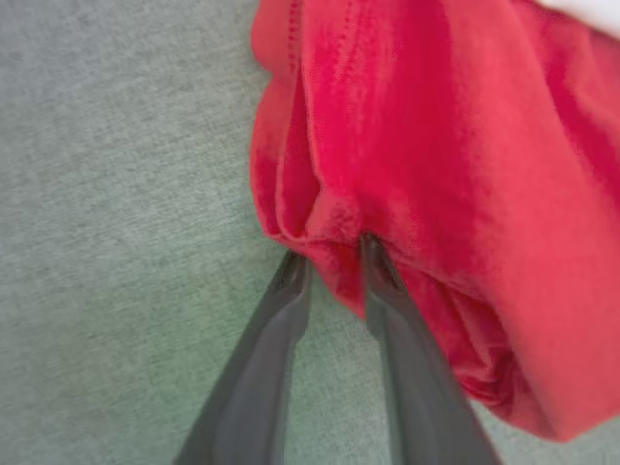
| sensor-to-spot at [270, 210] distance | 8.8 cm |
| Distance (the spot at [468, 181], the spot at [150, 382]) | 11.1 cm |
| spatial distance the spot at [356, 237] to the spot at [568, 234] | 5.6 cm |
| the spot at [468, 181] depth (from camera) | 7.6 cm |
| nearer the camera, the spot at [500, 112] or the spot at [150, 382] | the spot at [500, 112] |
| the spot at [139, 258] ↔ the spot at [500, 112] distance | 10.6 cm |
